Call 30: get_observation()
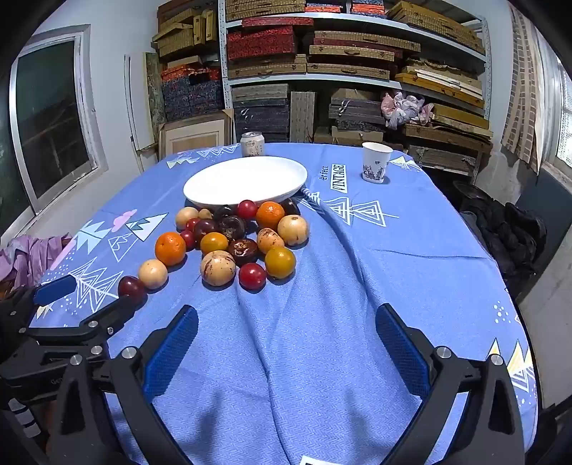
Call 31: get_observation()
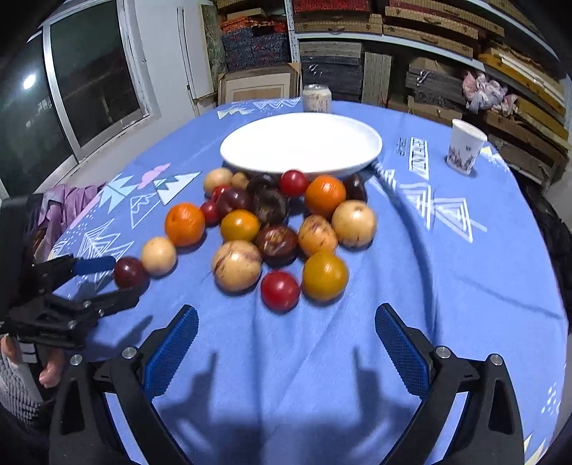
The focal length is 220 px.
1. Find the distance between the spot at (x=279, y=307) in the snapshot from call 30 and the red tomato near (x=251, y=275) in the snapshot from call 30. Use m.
Best guess: 0.046 metres.
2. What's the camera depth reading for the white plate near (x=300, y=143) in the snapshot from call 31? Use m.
Roughly 0.356 metres.
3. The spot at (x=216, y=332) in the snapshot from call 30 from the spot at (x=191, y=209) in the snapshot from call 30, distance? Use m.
My estimate is 0.225 metres.
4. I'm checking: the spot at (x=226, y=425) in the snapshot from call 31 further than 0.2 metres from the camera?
nope
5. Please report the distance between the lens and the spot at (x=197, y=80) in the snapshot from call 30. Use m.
Roughly 1.300 metres from the viewpoint.
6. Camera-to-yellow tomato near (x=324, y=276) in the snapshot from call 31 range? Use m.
Looks like 0.160 metres.
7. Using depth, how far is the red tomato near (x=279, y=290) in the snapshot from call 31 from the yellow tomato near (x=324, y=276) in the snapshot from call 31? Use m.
roughly 0.035 metres
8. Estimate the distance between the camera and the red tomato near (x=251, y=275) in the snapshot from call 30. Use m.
The depth is 0.242 metres.
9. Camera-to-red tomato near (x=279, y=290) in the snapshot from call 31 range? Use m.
Depth: 0.162 metres.
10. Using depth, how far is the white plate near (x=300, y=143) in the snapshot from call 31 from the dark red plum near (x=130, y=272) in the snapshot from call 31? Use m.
0.326 metres
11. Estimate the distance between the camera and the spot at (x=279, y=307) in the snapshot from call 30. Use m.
The camera is 0.231 metres from the spot at (x=279, y=307) in the snapshot from call 30.
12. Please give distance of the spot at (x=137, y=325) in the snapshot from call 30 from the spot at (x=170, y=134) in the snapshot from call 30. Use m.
I get 1.646 metres.
